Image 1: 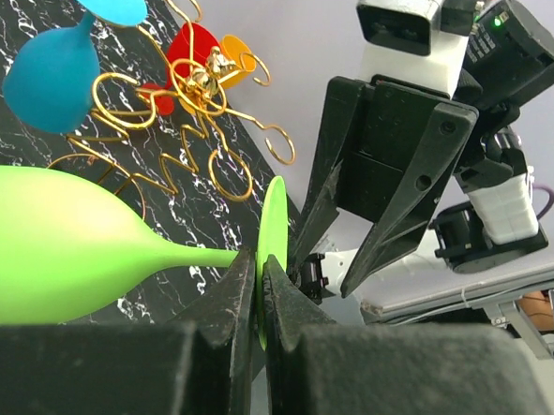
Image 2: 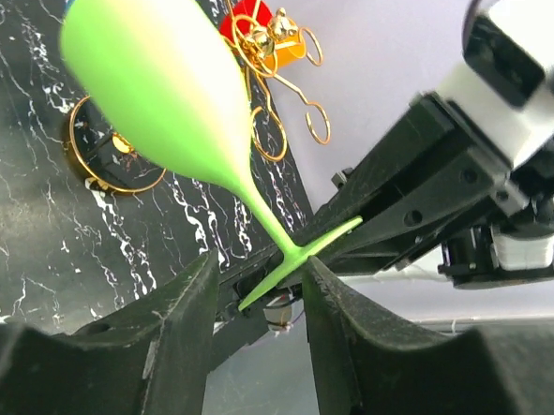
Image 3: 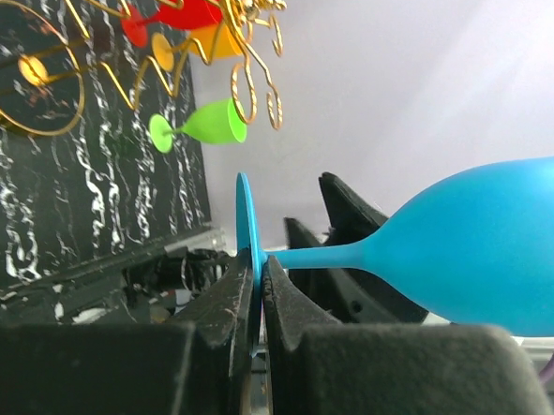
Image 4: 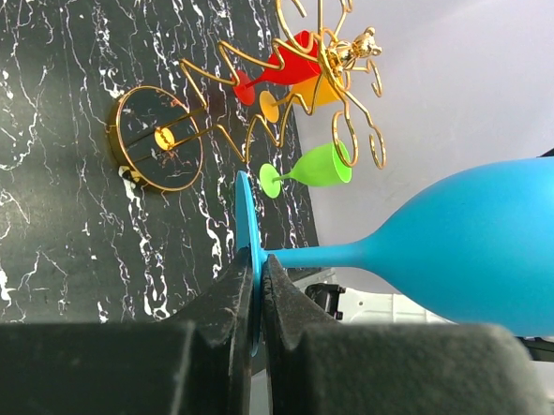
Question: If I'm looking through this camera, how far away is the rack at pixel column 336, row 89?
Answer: 36.2 centimetres from the camera.

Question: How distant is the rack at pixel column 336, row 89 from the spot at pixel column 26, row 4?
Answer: Roughly 36.9 centimetres in a straight line.

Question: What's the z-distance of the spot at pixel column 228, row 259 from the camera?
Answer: 62.5 centimetres, roughly.

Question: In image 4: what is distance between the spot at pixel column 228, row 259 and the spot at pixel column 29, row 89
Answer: About 37.1 centimetres apart.

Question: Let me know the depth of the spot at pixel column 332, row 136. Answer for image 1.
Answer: Looks like 23.6 centimetres.

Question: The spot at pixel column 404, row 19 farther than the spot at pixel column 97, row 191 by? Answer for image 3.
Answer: The spot at pixel column 404, row 19 is 22.7 centimetres farther back.

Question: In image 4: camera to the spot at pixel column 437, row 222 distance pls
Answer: I'd say 13.3 centimetres.

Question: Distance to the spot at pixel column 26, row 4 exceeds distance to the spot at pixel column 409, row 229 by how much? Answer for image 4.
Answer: Around 27.3 centimetres deeper.

